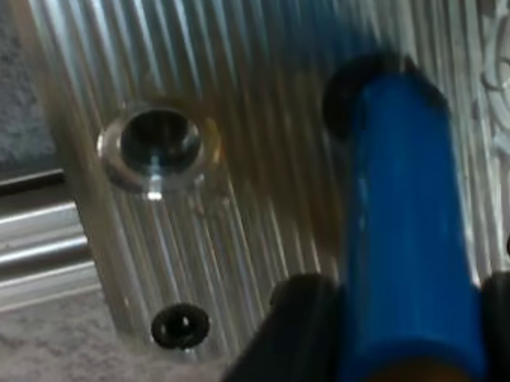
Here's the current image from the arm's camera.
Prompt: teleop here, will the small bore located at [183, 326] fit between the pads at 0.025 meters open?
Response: yes

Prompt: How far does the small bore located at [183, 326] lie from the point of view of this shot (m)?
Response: 0.167 meters from the camera.

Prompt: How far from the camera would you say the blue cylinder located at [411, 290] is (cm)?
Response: Somewhere near 10.6 centimeters.

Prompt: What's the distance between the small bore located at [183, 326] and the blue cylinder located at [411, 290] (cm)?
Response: I'd say 7.5 centimeters.

